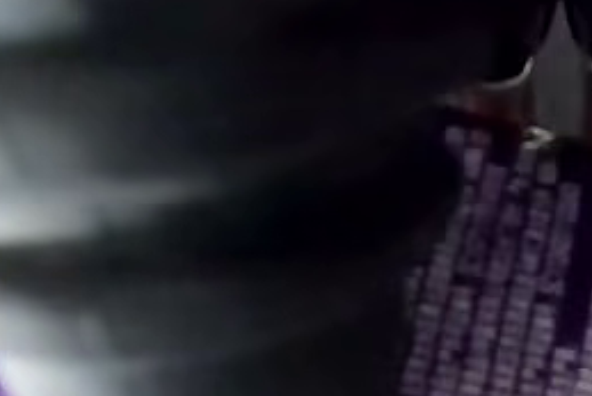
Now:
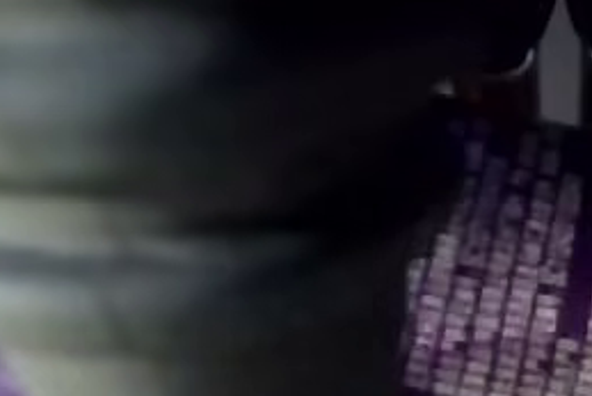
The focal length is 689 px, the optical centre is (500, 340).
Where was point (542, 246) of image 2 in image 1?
moved
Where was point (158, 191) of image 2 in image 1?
on the gripper
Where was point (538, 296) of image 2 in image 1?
moved
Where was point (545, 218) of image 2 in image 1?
moved
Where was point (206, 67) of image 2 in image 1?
on the gripper
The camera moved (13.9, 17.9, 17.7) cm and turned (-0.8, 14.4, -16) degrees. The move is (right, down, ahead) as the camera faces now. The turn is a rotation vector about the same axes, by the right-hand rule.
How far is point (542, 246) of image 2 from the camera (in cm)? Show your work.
Match in image 1: it moved, so can't triangulate
Estimated depth ≈ 8.5 cm
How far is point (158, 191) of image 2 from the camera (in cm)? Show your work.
Match in image 1: it moves with the camera, so can't triangulate
Estimated depth ≈ 4.6 cm
